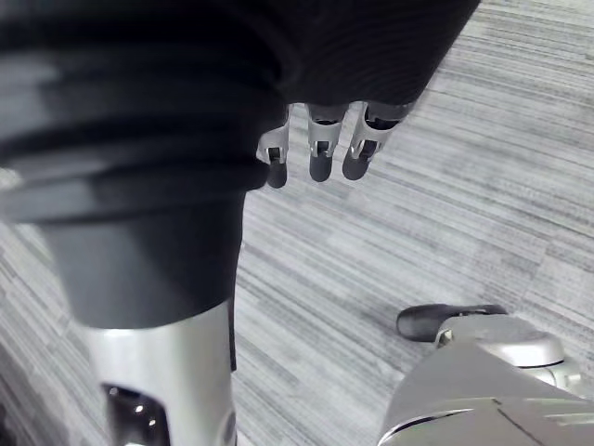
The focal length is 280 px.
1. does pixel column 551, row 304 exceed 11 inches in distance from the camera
Yes
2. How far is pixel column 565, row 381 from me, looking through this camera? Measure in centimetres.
24.8
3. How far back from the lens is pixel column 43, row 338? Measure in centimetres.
100.1
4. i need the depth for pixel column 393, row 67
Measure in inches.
2.7
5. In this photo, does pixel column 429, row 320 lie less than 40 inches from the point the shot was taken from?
Yes
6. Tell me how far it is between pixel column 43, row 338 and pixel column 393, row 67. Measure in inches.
54.0
